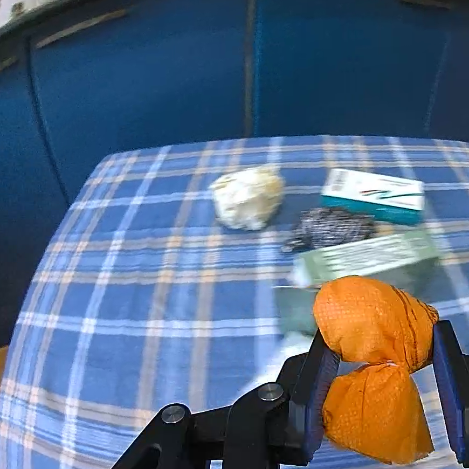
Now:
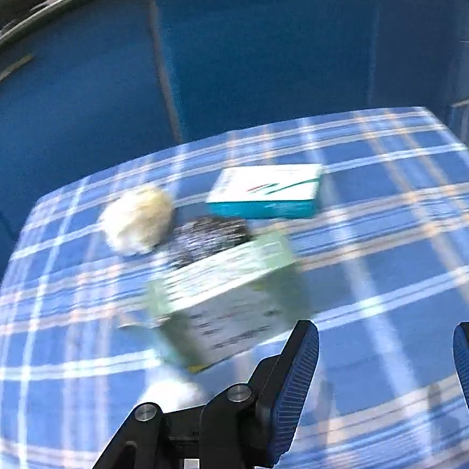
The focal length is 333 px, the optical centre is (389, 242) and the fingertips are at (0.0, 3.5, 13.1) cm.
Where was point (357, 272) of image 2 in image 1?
[456, 275]
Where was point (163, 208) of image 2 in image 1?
[280, 192]
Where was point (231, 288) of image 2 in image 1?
[388, 268]
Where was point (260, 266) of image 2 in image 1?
[412, 254]
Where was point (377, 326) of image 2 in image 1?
out of view
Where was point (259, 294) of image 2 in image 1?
[406, 277]
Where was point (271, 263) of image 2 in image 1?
[421, 253]
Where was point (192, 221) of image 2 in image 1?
[319, 208]
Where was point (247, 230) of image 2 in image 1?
[374, 225]
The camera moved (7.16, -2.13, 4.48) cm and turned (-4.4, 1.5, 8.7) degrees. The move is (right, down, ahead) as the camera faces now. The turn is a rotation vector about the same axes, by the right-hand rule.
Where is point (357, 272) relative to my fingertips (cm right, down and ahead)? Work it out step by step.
In image 1: (456, 275)
Lens distortion: small
With the camera's turn undone = (456, 275) rotated by (4.4, -1.5, -8.7) degrees = (449, 240)
Parallax in x = 449 − 357 = 92 px
Pixels from centre = 449 − 389 = 60 px
Depth = (focal length × move right − pixels from centre × move ahead) ÷ parallax = (333 × 7.16 − 60 × 4.48) ÷ 92 = (2384.28 − 268.8) ÷ 92 = 2115.48 ÷ 92 = 23.0 cm
Right of the camera = (x − centre x) × depth ÷ focal length = (357 − 389) × 23.0 ÷ 333 = -2.2 cm
Down from the camera = (y − centre y) × depth ÷ focal length = (272 − 242) × 23.0 ÷ 333 = 2.1 cm
Offset = (right, down, depth) − fingertips = (-2.2, 2.1, 23.0) − (0.0, 3.5, 13.1) = (-2.2, -1.4, 9.9) cm
Between the fingers? no
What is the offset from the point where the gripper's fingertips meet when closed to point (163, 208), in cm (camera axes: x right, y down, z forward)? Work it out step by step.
In image 1: (280, 192)
Lens distortion: too large to triangulate
Depth by eye ≈ 21.8 cm
Right of the camera ≈ -17.8 cm
Down from the camera ≈ -2.6 cm
Offset = (right, down, depth) − fingertips = (-17.8, -2.6, 21.8) − (0.0, 3.5, 13.1) = (-17.8, -6.1, 8.7) cm
Between the fingers? no
